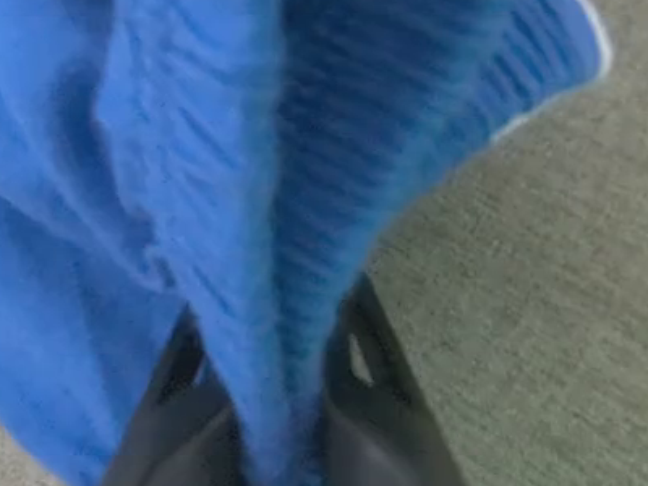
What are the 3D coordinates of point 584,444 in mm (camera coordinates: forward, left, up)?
(139, -43, -34)

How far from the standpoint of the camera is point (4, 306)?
0.463 ft

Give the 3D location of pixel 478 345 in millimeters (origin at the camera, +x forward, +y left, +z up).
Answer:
(143, -27, -18)

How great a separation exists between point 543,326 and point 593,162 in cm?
3.0

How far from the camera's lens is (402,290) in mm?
146

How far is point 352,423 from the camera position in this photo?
0.077m

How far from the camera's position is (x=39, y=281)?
0.140 metres

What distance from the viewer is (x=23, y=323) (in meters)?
0.140

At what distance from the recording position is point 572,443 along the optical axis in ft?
0.456

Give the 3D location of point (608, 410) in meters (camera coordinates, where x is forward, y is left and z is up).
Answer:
(0.138, -0.047, -0.028)

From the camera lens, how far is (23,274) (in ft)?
0.460

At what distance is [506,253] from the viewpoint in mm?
143

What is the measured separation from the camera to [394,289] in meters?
0.147
